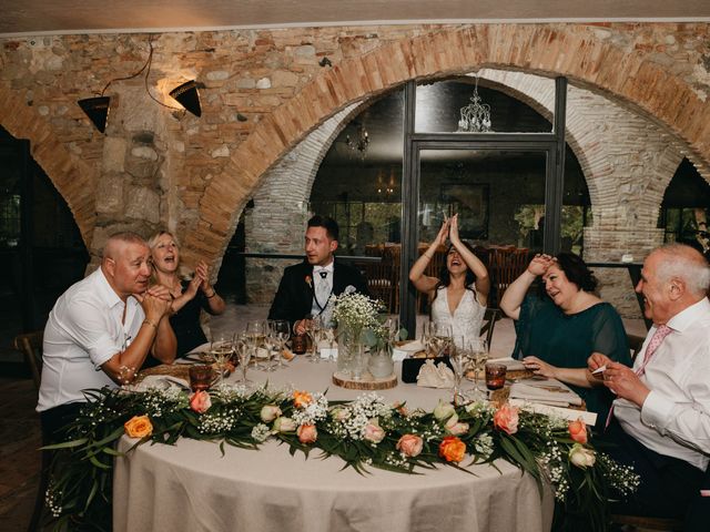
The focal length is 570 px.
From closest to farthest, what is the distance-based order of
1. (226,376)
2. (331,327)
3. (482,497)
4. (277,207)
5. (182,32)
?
(482,497) < (226,376) < (331,327) < (182,32) < (277,207)

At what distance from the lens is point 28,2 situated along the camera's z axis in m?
4.45

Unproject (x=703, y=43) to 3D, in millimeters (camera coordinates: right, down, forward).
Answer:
(2788, -1777, 4582)

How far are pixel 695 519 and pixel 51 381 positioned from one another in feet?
8.60

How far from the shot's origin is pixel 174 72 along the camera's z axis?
16.6 feet

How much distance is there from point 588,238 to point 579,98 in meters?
2.10

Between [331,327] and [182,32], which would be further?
[182,32]

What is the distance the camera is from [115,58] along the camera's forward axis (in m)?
5.18

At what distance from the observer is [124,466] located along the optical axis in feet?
6.16

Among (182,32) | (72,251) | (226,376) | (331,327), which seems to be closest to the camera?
(226,376)

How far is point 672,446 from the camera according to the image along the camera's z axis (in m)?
2.18

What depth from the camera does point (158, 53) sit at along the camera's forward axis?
5102 mm

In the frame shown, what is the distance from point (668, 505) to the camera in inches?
83.7

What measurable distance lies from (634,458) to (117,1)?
456 centimetres

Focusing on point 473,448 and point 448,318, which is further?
point 448,318

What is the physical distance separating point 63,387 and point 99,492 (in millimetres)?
716

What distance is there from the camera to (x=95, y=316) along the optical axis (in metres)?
2.51

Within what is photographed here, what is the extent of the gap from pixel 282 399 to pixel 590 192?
7.64m

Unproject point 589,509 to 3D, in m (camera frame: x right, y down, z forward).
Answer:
(0.75, 0.78, 1.83)

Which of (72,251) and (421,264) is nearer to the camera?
(421,264)

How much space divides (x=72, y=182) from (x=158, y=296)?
331cm

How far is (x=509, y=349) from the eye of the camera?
22.1 ft

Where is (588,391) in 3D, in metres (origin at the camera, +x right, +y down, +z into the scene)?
(1.14, 0.62, 2.81)
